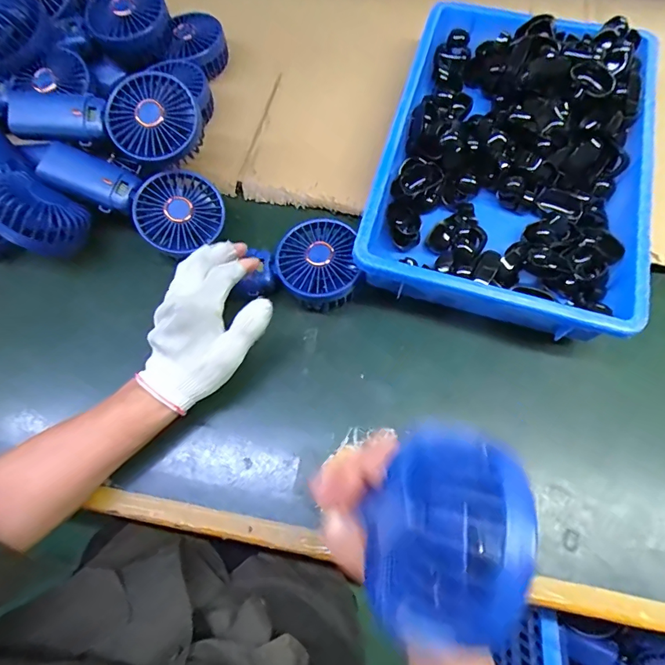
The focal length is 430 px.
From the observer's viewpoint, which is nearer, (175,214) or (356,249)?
(356,249)

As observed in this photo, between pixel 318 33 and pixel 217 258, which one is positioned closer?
pixel 217 258

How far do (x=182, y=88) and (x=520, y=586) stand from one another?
48.0 centimetres

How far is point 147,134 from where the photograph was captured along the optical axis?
41.5 cm

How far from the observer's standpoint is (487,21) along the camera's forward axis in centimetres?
49.2

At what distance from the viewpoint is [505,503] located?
0.518ft

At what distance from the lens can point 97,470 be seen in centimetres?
34.9

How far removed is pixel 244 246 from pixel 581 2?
2.000 ft

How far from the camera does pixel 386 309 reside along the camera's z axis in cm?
44.4

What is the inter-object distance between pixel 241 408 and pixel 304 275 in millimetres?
140

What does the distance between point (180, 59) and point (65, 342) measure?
0.454 metres

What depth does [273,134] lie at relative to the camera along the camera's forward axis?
52.3 cm

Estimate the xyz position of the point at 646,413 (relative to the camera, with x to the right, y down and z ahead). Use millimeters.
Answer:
(287, 74, 393)

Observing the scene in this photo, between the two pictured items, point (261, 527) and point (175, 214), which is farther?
point (175, 214)

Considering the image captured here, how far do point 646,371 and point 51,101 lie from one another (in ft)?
2.208

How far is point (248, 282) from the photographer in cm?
41.1

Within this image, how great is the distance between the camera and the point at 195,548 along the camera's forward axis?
0.436 meters

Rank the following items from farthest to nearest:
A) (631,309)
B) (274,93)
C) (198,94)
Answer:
(274,93) > (198,94) > (631,309)

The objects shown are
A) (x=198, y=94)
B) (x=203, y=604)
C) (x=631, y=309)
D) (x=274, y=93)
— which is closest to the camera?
(x=631, y=309)

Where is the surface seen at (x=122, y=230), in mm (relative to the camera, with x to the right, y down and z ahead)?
(-243, -118, 499)

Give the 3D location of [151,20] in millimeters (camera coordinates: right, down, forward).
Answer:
(-202, -349, 479)

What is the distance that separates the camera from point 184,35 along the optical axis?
50.8 cm

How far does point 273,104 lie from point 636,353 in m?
0.493
